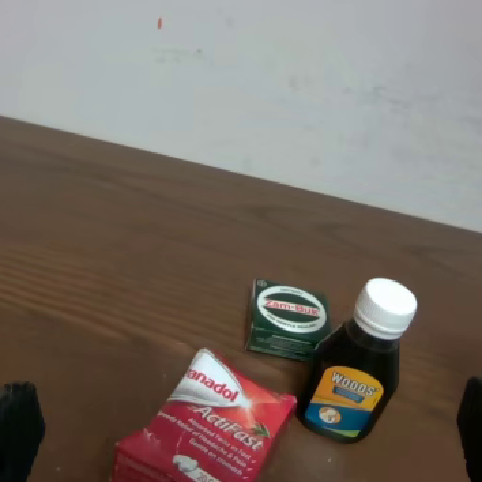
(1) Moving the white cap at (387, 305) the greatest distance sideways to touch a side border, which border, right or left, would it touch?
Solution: left
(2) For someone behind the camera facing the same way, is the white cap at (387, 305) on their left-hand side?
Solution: no
